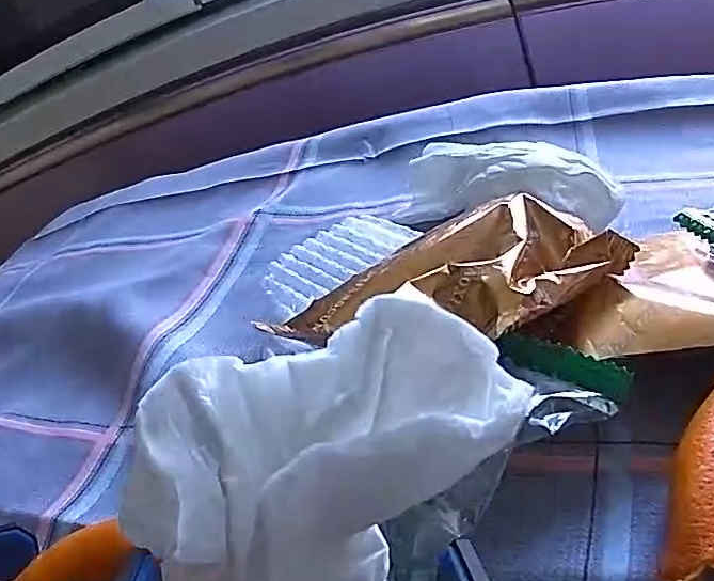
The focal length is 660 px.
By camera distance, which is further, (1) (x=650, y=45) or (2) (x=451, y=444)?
(1) (x=650, y=45)

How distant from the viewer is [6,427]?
0.24m

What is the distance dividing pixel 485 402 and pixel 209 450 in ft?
0.18

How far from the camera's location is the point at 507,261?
0.555 feet

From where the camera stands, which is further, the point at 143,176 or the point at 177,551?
the point at 143,176

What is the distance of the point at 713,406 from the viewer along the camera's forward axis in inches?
5.13

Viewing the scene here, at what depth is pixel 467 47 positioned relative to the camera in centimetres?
59.1

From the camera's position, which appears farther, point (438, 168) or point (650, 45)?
point (650, 45)

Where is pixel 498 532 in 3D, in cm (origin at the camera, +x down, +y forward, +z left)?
(5.4, 14.2, -3.3)

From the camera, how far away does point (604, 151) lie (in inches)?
11.17

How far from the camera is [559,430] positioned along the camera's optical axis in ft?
0.53

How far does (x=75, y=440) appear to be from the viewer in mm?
220

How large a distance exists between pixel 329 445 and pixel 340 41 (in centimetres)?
54.7

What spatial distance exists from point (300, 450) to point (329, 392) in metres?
0.01

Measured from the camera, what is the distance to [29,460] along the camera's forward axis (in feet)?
0.71

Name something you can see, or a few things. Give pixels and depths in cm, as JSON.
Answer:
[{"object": "crumpled white tissue", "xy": [290, 493], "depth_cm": 11.4}]

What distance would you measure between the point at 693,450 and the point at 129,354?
206 millimetres

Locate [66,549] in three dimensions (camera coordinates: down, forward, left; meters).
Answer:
(0.068, 0.156, 0.078)
